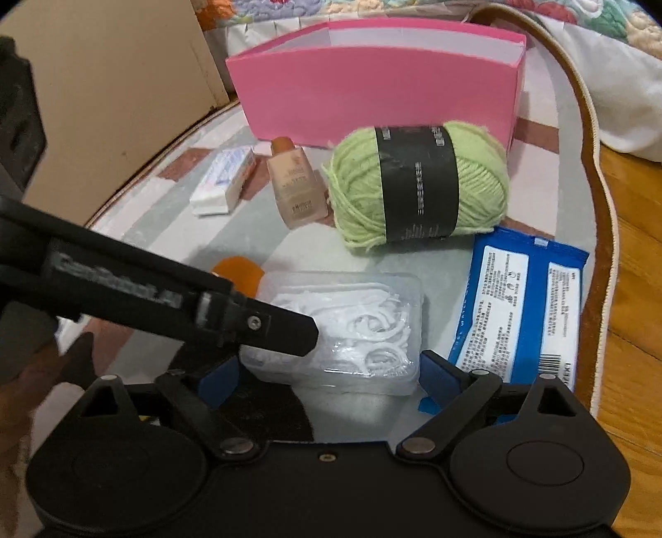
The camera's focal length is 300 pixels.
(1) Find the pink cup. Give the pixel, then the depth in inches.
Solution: This image doesn't seem to have a pink cup in it.
